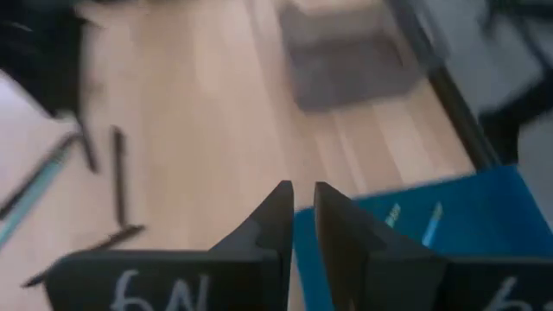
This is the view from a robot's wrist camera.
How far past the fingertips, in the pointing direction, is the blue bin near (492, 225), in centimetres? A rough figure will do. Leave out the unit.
19
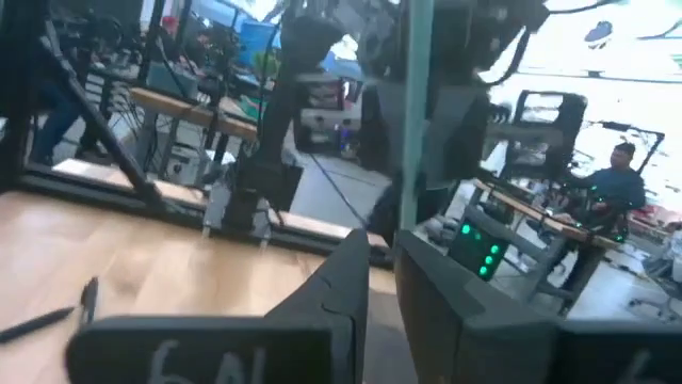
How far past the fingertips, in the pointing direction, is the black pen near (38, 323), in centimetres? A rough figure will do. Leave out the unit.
18
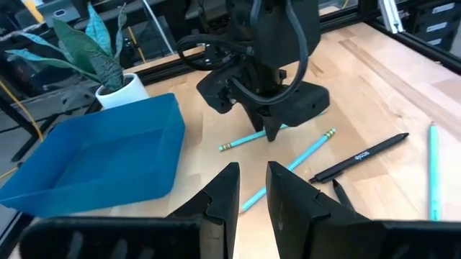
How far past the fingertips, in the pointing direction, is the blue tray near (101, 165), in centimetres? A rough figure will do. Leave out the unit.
29
